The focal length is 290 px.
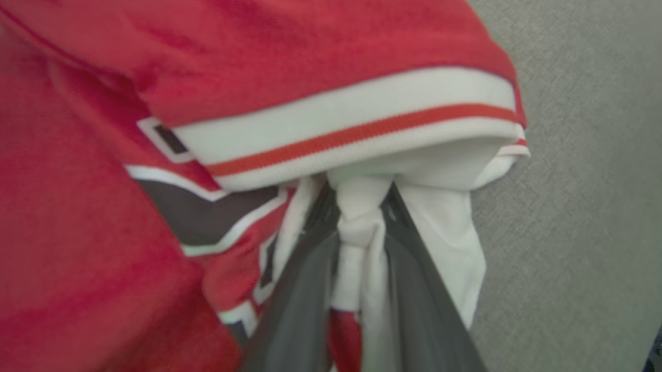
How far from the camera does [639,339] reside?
124 millimetres

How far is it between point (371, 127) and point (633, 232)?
166mm

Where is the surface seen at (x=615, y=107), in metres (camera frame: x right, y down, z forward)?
(0.174, -0.048, 0.160)

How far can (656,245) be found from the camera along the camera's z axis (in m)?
0.139

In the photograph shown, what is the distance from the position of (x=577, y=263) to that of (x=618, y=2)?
23.2cm

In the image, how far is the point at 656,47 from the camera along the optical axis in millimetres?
194

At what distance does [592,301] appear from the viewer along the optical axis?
124 millimetres

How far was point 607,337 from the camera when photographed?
121 millimetres

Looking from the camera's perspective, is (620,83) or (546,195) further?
(620,83)

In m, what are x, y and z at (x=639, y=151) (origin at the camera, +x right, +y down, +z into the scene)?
(0.181, -0.019, 0.154)

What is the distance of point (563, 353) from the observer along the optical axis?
115 mm

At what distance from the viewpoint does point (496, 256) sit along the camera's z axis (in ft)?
0.390

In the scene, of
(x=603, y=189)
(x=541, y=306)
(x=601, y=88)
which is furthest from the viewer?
(x=601, y=88)

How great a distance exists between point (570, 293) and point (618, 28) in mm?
207

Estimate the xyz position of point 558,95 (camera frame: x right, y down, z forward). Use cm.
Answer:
(12.9, -5.1, 15.2)

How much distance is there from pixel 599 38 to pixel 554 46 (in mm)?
52

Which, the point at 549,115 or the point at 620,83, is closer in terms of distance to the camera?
the point at 549,115

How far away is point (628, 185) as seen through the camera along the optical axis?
145 mm

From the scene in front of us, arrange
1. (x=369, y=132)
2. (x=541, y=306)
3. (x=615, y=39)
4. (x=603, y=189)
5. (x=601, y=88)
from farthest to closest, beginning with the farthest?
(x=615, y=39), (x=601, y=88), (x=603, y=189), (x=541, y=306), (x=369, y=132)

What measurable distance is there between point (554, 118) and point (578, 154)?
22 mm

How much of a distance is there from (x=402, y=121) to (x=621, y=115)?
0.183 meters

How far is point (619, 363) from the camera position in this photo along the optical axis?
0.393ft

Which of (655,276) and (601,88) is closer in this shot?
(655,276)
